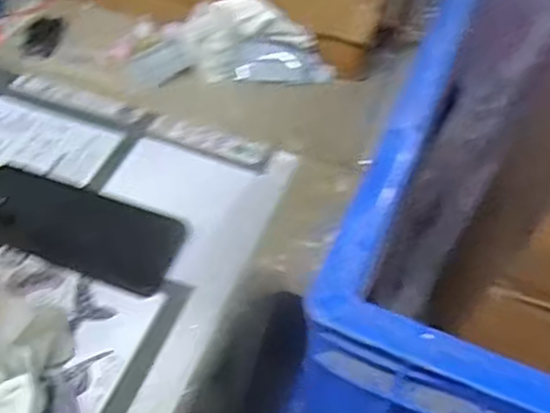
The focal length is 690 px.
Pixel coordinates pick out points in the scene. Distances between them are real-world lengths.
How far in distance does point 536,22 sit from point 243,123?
31.6cm

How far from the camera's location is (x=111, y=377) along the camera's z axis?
414 millimetres

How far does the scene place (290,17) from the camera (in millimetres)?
678

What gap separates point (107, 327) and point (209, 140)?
217mm

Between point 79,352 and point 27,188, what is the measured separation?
159 millimetres

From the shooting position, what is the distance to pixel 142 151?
577 mm

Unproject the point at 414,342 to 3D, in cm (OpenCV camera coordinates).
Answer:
(6.5, 6.7, 35.8)

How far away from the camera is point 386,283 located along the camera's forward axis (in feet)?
2.828

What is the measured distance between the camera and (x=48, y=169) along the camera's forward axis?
21.06 inches

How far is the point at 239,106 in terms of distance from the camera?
26.23 inches

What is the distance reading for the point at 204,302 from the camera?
46.6cm

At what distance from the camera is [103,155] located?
56.1 centimetres

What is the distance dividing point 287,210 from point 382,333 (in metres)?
0.205

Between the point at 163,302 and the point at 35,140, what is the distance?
20.1 centimetres

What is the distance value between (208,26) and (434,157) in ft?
0.940

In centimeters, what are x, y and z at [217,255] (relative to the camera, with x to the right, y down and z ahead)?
(-4.3, 3.5, 49.7)

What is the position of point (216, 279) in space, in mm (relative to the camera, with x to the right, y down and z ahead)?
(-43, 51, 481)

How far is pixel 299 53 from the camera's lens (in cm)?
67.1
